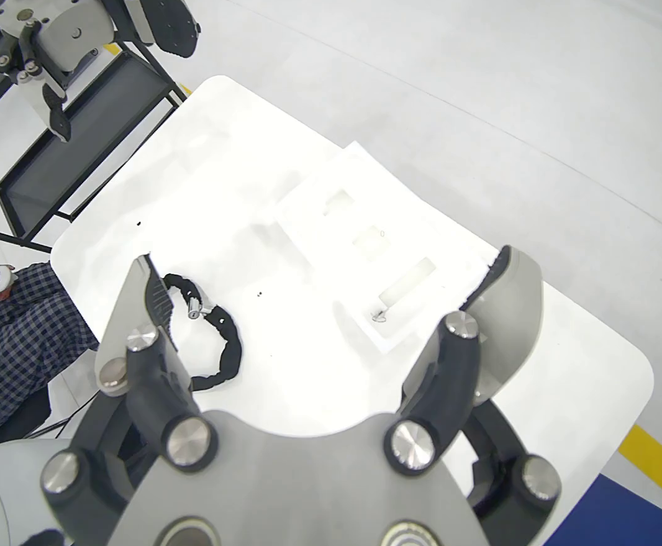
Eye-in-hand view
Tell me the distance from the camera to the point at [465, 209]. About 42.5 inches
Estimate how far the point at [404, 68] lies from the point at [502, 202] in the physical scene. About 29.0 inches
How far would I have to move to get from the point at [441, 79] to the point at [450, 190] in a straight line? About 20.8 inches
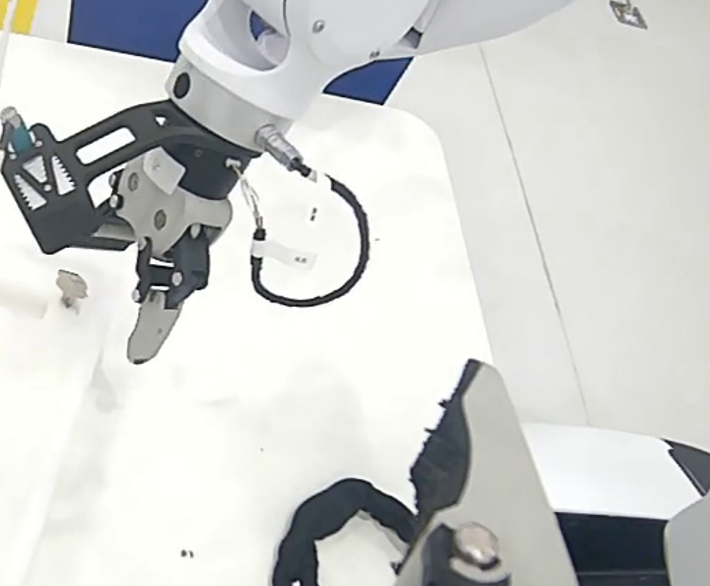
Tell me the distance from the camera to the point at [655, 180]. About 88.3 inches
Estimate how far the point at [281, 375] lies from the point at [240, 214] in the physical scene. About 6.9 inches
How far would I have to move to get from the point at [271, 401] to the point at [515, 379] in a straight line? About 43.9 inches
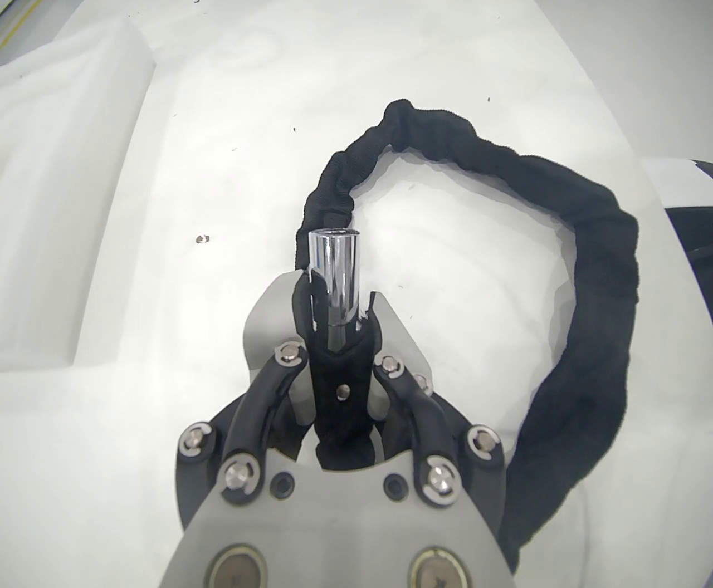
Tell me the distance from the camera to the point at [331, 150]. About 7.1 inches
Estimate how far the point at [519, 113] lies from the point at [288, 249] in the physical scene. About 7.3 inches
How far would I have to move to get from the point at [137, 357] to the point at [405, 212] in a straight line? About 6.9 inches
